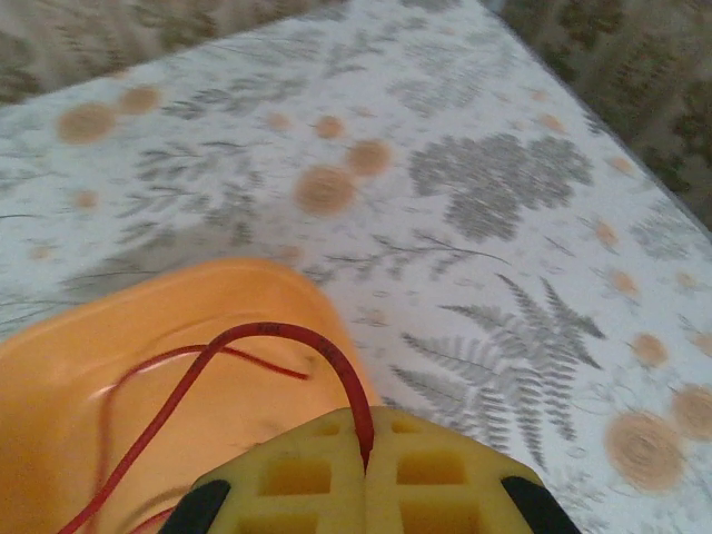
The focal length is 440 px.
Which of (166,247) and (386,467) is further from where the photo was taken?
(166,247)

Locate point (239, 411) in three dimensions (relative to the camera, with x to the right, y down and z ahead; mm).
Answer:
(-62, 75, 224)

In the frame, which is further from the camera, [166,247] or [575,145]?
[575,145]

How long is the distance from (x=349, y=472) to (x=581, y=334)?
23.0cm

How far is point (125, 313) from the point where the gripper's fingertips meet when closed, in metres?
0.142

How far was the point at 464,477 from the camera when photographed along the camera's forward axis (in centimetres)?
6.6

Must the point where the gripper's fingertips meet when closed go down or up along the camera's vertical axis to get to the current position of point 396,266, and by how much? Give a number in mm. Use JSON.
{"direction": "up", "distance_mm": 36}

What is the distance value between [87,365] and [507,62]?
357 mm

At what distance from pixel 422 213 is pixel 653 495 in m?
0.198

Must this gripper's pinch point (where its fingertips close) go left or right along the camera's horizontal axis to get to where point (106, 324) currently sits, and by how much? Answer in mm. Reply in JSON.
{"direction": "left", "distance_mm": 111}

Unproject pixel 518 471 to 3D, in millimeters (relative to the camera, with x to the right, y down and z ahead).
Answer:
(24, 31, 66)

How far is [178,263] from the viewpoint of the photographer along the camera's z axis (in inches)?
10.38

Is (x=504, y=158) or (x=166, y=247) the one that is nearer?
(x=166, y=247)

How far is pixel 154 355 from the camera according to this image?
8.68 inches

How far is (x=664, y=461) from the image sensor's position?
0.226 meters

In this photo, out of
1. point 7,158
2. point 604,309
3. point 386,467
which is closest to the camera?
point 386,467

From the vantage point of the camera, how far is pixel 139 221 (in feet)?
0.901

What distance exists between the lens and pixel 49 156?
0.294 meters

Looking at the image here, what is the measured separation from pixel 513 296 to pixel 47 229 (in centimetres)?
29.2

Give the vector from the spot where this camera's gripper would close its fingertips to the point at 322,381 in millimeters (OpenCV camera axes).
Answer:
(-21, 25, 136)

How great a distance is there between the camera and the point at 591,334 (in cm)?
25.4

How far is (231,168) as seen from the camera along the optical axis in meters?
0.295

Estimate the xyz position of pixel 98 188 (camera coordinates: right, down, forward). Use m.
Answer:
(-0.172, -0.052, 0.284)

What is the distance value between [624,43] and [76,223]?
0.424 metres

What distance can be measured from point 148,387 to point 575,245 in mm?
267

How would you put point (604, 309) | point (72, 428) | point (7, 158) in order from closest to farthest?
point (72, 428) < point (604, 309) < point (7, 158)

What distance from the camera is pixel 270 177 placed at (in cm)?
29.3
